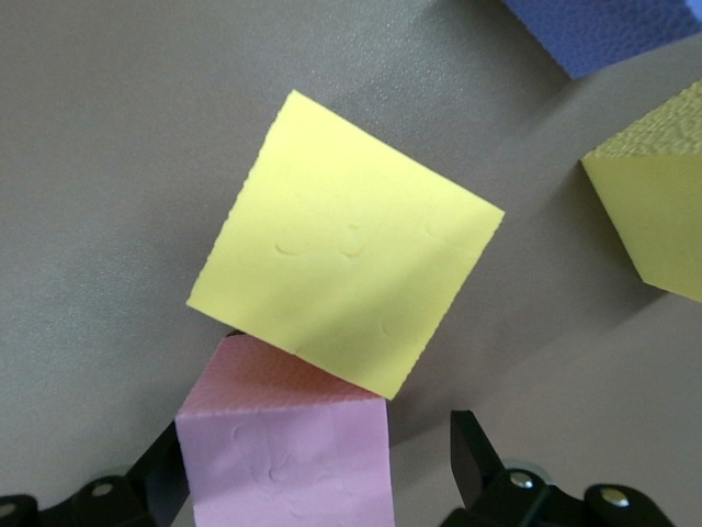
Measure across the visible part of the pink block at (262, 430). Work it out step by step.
Actual size ~ 5.7 cm
Edge pixels: (177, 430), (387, 430)
Size in pixels = 387 - 177 = 210 px
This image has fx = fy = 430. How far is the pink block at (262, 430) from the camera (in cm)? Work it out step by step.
Depth = focal length * actual size / size in pixels = 430 * 5.7 / 210 = 11.7 cm
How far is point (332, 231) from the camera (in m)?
0.10
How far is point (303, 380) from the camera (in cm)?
12.7
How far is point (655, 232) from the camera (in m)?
0.15
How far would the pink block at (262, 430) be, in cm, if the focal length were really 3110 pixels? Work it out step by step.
Depth = focal length * actual size / size in pixels = 3110 * 5.7 / 210 = 84.4 cm
